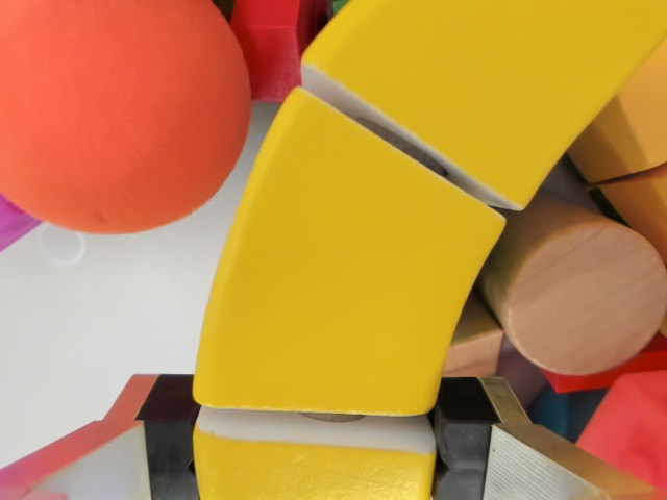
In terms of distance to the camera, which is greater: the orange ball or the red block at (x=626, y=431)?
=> The red block
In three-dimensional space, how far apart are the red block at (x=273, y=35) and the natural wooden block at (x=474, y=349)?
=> 96 millimeters
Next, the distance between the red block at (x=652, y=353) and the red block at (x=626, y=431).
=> 34 millimeters
